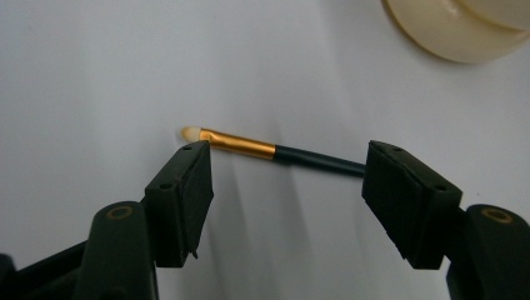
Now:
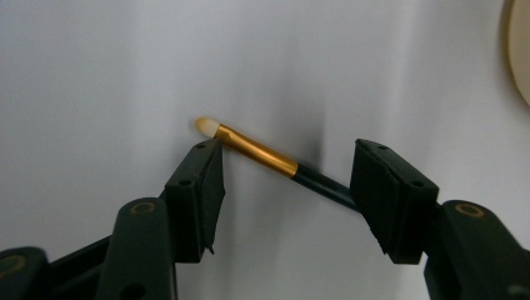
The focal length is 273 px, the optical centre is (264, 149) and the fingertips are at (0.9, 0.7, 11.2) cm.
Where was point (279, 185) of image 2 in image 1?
[274, 175]
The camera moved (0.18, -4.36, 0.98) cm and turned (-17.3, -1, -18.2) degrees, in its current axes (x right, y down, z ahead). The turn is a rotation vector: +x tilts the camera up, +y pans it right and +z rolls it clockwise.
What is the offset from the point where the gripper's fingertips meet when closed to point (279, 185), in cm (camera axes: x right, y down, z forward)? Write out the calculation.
Match in image 1: (274, 175)
Lens distortion: small
Without the rotation = (274, 175) rotated by (17.3, 1, 18.2) degrees = (283, 96)
Shift in y = 96 − 185 = -89 px
Pixels from centre = 96 − 149 = -53 px
Depth = (focal length × move down − pixels from centre × move ahead) / shift = (273 × (-4.36) − (-53) × 0.98) / (-89) = (-1190.28 − (-51.94)) / (-89) = -1138.34 / (-89) = 12.8 cm
Right of the camera = (x − centre x) × depth / focal length = (279 − 264) × 12.8 / 273 = 0.7 cm
Down from the camera = (y − centre y) × depth / focal length = (185 − 149) × 12.8 / 273 = 1.7 cm
Offset = (right, down, depth) − fingertips = (0.7, 1.7, 12.8) − (0.9, 0.7, 11.2) = (-0.2, 1.0, 1.6) cm
Would closing now pinch that exact spot? maybe
